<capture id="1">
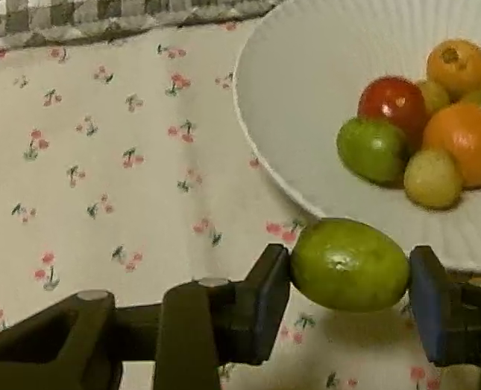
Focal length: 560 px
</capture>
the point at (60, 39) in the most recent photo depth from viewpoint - 33.1 centimetres
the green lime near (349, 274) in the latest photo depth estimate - 14.7 centimetres
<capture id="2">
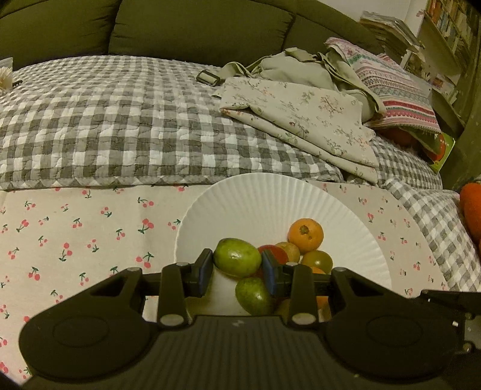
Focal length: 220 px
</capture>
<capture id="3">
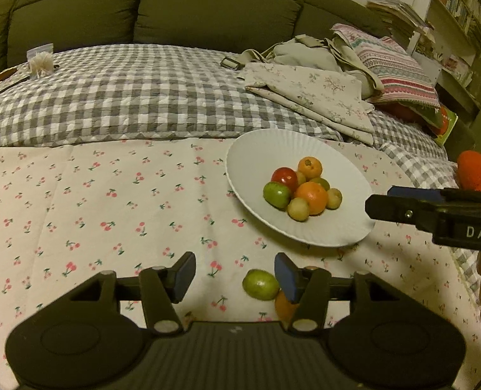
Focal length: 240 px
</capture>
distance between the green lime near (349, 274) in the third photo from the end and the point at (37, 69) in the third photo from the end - 25.7 centimetres
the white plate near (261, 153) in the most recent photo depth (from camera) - 33.3 centimetres
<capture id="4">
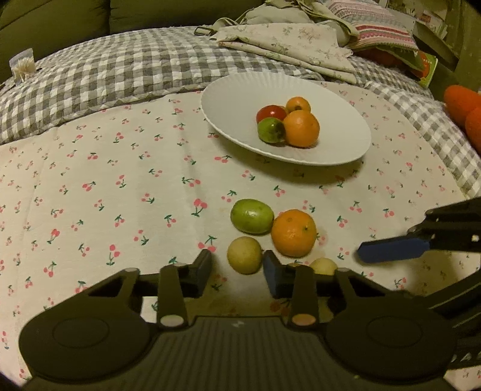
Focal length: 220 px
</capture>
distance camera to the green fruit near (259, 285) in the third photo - 20.2 centimetres
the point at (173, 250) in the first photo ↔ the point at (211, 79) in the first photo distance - 11.5 centimetres
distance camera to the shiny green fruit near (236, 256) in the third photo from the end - 15.4 centimetres
